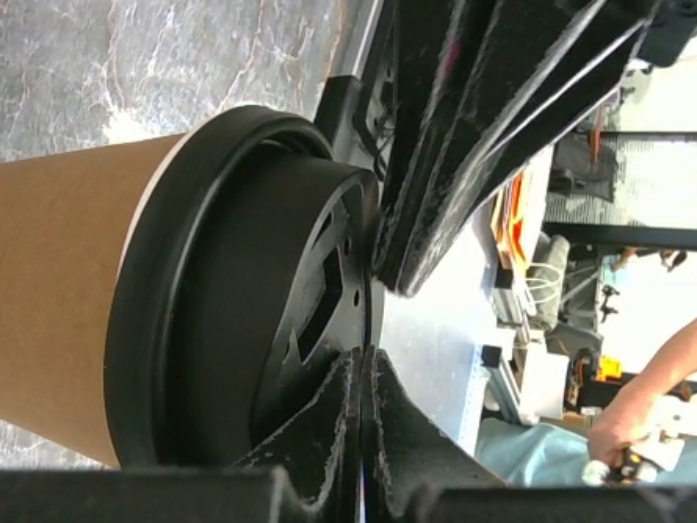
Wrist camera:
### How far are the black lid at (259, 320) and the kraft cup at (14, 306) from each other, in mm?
50 millimetres.

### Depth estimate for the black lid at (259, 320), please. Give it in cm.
10.1 centimetres.

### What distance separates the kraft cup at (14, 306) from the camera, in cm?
11.6 centimetres.

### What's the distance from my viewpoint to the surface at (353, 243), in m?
0.138 metres.

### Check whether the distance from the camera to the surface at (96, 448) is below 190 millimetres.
Yes.

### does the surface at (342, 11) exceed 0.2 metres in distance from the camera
Yes.

